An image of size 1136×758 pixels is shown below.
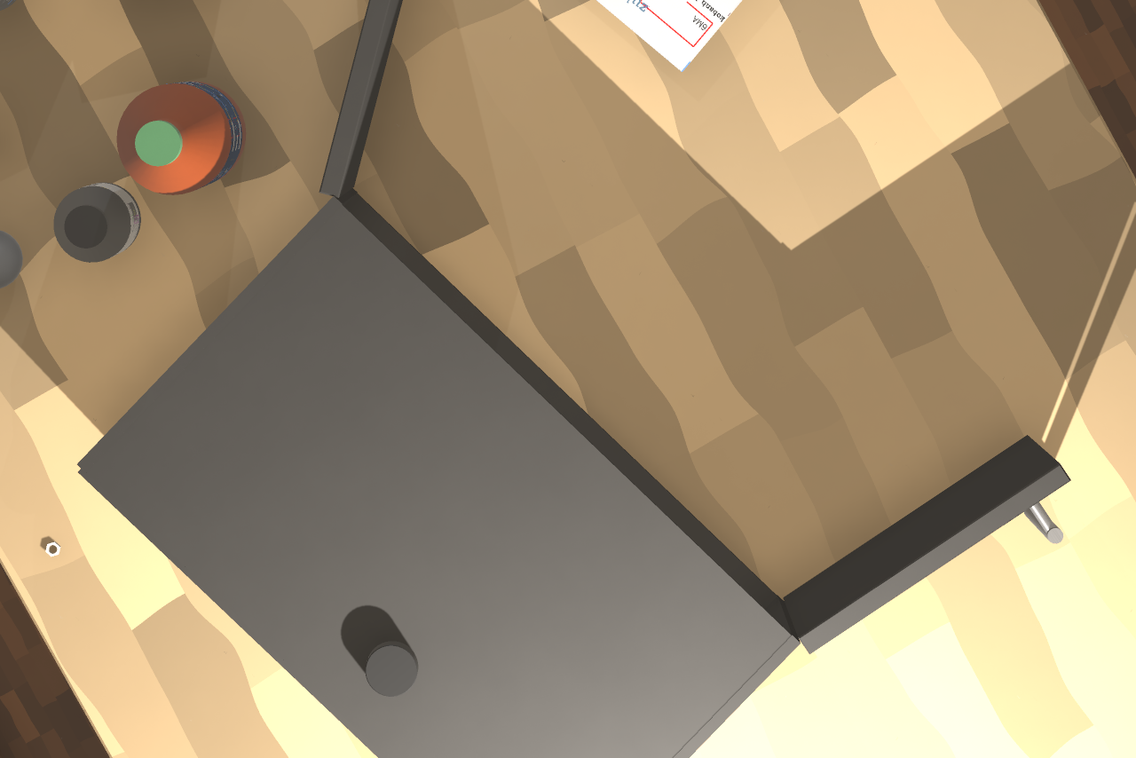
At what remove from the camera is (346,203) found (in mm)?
3429

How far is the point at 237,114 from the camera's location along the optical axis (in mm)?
3383

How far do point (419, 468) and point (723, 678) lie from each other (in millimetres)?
252

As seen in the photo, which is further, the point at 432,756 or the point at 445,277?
the point at 445,277

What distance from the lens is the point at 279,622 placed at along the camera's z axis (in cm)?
322.6

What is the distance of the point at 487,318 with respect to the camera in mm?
3442

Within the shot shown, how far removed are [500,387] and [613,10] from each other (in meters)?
0.338

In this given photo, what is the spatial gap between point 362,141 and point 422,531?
1.017 feet

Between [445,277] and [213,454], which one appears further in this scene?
[445,277]

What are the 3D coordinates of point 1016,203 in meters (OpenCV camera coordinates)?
(0.325, -0.127, 3.437)

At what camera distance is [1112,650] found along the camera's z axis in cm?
346.1

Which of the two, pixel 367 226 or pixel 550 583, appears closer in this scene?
pixel 550 583

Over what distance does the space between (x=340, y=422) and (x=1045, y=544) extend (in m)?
0.563

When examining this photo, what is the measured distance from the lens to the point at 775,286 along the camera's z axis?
11.291 feet

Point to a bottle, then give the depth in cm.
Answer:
(180, 137), 314.2 cm

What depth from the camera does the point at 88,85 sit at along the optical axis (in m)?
3.431

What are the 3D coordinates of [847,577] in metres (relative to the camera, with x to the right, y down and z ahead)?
(0.197, 0.140, 3.347)

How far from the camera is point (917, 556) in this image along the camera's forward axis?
322.9 centimetres
